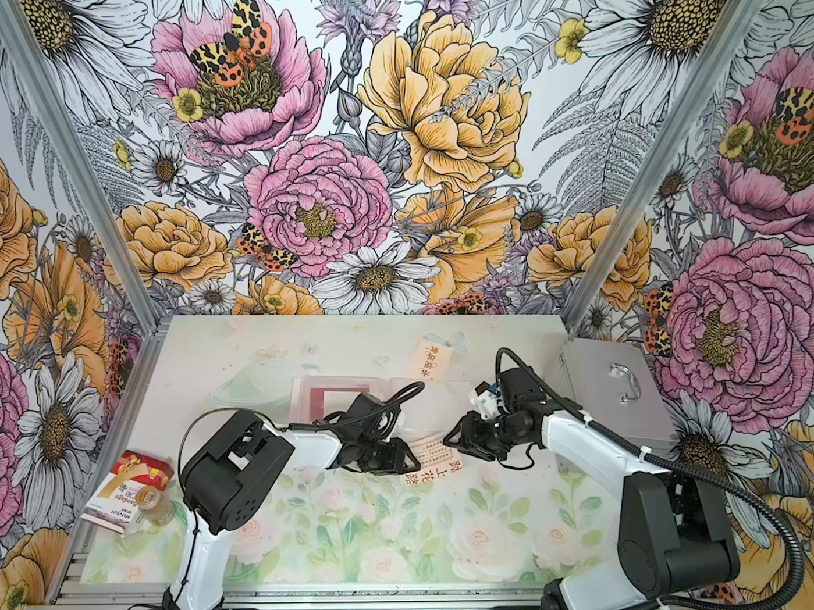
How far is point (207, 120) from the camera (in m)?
0.876
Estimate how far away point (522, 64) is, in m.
0.805
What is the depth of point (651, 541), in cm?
45.2
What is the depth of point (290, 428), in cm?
62.0
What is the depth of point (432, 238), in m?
1.079
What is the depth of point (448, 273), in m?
1.165
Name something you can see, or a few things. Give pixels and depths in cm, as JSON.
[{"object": "small pink card", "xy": [430, 360], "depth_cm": 115.5}, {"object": "red and white box", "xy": [113, 505], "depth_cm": 85.5}, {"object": "small plastic bottle", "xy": [152, 507], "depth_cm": 80.8}]
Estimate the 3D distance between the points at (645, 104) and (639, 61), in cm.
8.7
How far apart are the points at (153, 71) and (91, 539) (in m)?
0.901
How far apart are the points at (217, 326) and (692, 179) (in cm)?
113.2
